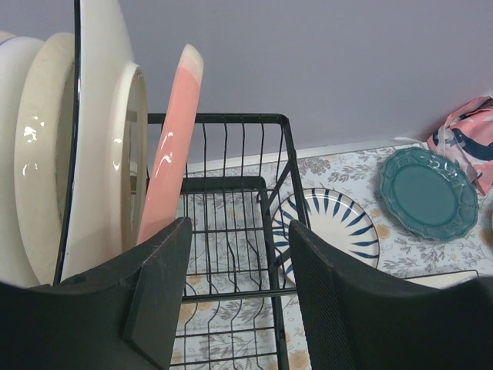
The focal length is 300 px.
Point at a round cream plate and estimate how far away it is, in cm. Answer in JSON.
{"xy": [43, 134], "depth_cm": 15.7}
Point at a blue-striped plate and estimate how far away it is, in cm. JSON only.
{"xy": [340, 221], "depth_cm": 56.9}
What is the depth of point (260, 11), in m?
0.35
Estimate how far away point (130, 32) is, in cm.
34.4
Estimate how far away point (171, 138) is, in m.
0.17
